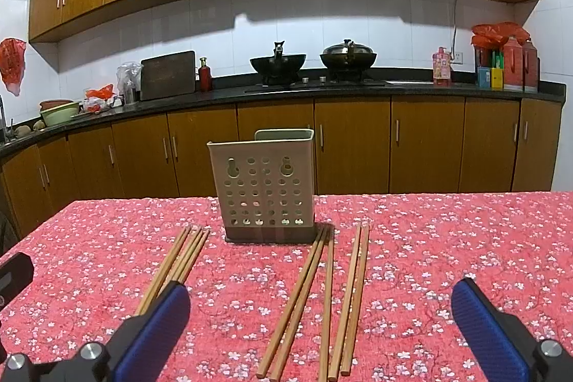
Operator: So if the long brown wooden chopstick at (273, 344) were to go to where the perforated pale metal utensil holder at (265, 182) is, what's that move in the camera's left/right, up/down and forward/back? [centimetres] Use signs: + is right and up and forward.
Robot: -2.9, +15.0, +13.7
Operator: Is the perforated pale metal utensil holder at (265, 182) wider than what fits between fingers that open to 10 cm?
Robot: yes
